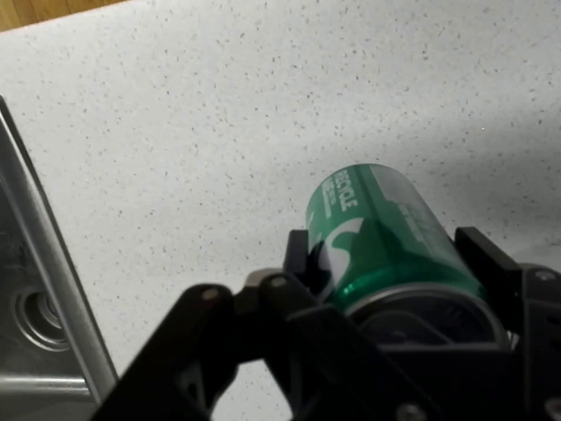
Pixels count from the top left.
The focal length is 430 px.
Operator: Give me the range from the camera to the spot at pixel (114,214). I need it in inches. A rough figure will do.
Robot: 16in.
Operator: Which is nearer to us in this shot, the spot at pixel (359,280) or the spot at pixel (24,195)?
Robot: The spot at pixel (359,280).
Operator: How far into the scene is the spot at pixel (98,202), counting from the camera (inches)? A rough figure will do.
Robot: 16in.
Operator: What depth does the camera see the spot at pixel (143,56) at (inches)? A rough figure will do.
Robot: 13in.
